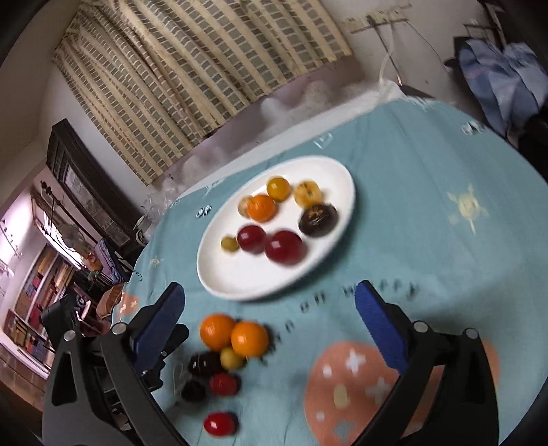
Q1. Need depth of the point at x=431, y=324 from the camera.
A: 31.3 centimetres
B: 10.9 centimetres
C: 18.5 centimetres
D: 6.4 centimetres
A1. B

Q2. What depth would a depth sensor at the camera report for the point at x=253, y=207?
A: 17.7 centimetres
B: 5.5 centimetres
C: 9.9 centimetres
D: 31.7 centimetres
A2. D

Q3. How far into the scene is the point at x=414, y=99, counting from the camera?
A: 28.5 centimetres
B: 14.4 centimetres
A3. A

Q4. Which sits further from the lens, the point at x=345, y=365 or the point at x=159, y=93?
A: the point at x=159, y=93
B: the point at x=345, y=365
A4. A

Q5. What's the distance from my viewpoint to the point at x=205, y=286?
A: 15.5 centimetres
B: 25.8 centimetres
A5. B

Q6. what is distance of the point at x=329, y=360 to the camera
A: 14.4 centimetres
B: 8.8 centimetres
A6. A

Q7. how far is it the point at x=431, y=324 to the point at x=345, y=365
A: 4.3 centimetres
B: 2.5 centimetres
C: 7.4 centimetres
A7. C

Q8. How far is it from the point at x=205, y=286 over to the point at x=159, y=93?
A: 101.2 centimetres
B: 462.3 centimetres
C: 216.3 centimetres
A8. A

